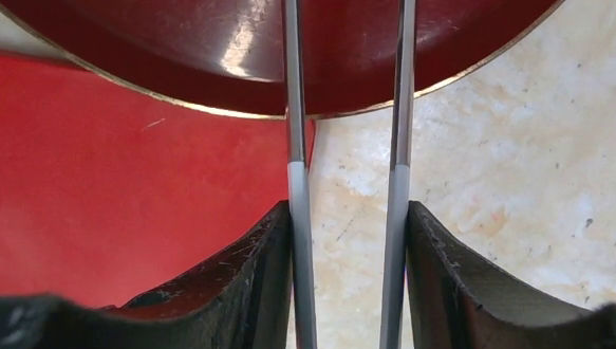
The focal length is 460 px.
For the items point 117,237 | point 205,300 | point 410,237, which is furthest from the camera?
point 117,237

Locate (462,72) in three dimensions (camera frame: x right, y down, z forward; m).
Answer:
(0.065, -0.043, 0.184)

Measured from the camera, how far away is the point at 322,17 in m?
0.200

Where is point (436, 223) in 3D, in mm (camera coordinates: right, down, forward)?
(34, 13, 117)

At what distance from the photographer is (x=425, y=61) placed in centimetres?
19.8

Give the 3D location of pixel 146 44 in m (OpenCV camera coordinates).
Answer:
(-0.070, -0.057, 0.206)

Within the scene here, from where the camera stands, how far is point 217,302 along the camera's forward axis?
7.2cm

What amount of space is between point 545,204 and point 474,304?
204mm

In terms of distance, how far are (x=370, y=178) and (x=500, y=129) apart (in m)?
0.072

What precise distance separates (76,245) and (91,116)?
0.235ft

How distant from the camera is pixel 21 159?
230mm

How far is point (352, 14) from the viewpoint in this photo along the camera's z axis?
0.199 m

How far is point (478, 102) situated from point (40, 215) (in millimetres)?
224

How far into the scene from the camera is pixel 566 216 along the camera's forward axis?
244 mm

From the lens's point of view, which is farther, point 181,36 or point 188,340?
point 181,36

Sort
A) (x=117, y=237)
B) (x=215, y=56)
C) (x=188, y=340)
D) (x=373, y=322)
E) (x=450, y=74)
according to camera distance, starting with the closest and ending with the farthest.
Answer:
(x=188, y=340) < (x=450, y=74) < (x=215, y=56) < (x=117, y=237) < (x=373, y=322)

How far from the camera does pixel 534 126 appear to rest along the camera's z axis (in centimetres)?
22.2

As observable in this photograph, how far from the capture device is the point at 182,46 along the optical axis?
20.7cm

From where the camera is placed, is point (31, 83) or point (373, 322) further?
point (373, 322)

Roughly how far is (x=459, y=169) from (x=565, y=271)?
0.328 ft

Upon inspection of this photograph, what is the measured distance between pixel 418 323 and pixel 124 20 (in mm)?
175

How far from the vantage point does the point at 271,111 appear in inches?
7.82

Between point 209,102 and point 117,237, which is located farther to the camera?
point 117,237
